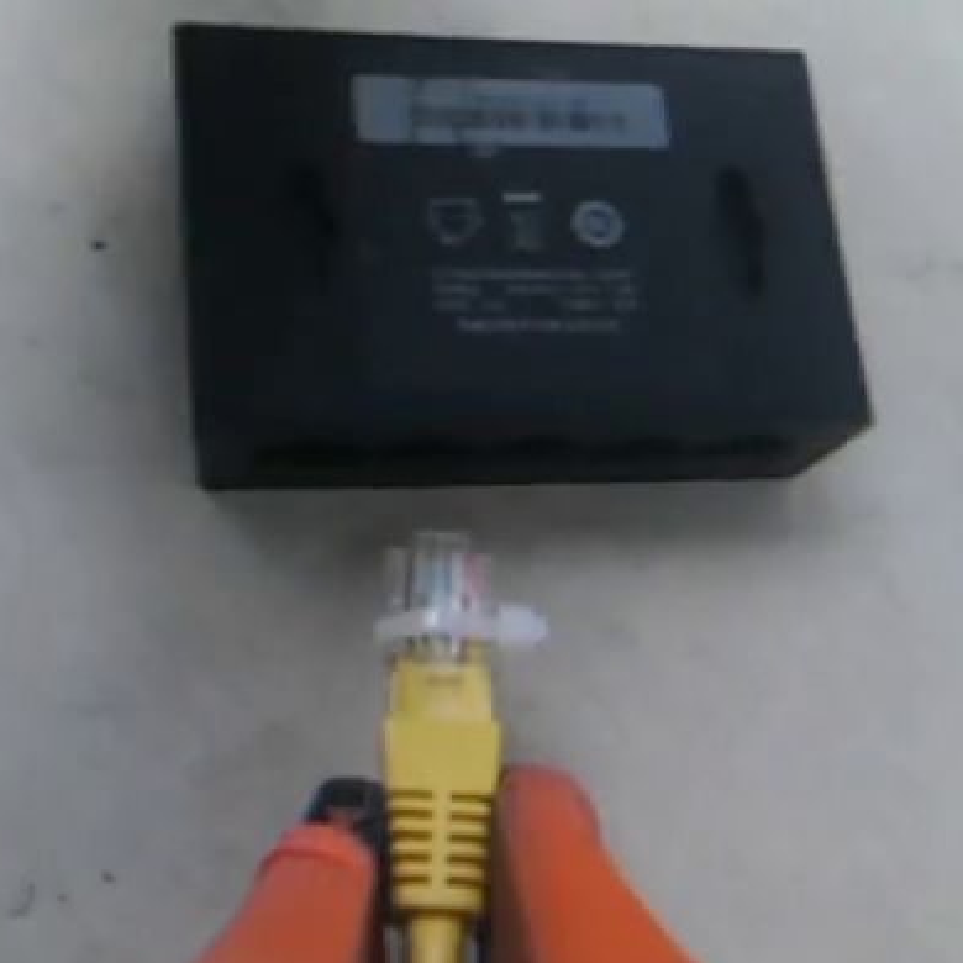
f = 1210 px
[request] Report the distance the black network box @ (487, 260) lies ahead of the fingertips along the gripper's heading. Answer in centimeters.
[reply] Roughly 4.6 cm.
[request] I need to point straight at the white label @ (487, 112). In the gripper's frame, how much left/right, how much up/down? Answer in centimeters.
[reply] Right: 0.6 cm, up: 6.9 cm.
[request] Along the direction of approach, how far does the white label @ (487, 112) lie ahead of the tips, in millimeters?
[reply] Roughly 58 mm.
